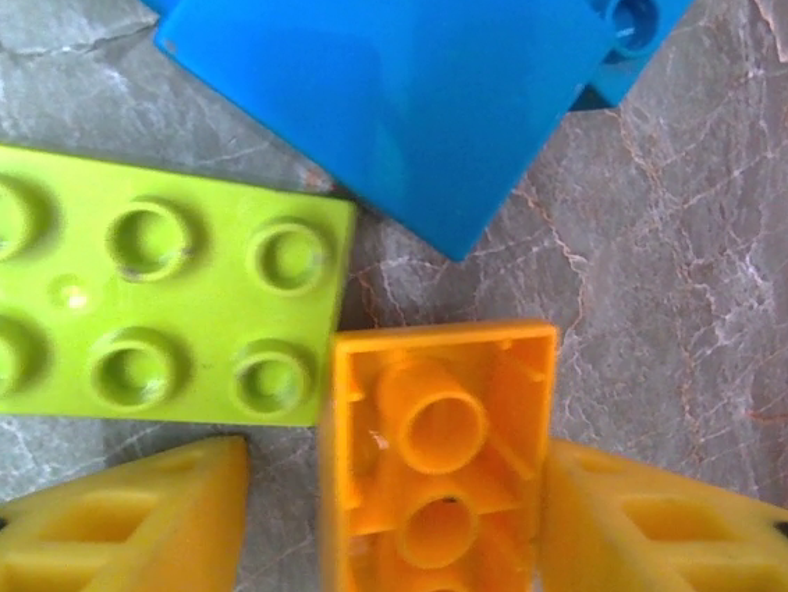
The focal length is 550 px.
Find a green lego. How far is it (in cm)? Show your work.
Location: (107, 290)
Edges: (134, 418), (145, 169)
Size in the image = √((145 - 134)² + (418 - 169)²) = 249 px
Actual size ≈ 3.0 cm
Distance = focal length × actual size / size in the image = 550 × 3.0 / 249 = 6.6 cm
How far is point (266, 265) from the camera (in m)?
0.068
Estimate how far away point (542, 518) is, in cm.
8.5
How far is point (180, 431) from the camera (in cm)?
8.9
